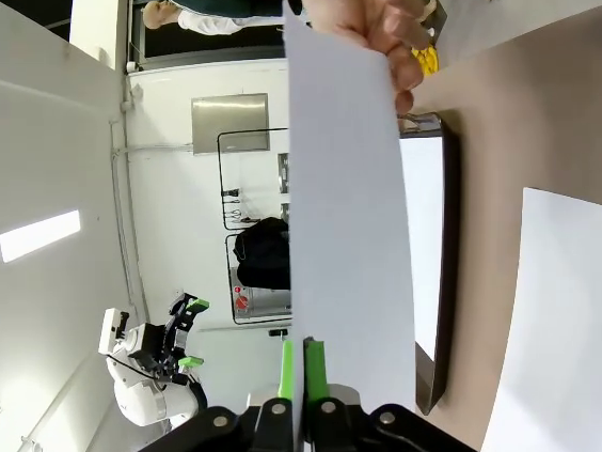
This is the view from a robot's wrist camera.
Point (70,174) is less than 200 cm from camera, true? no
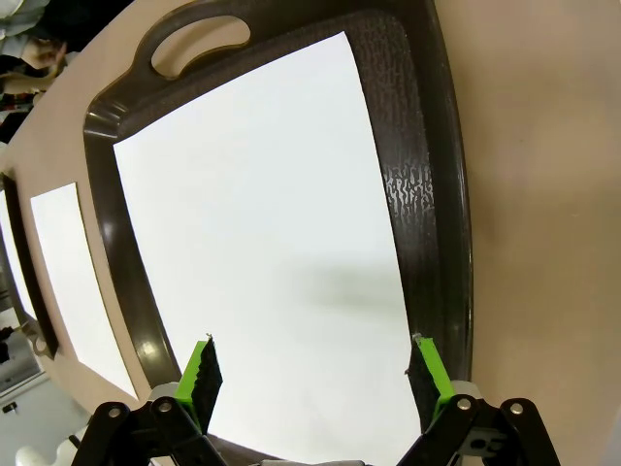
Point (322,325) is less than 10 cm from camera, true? no
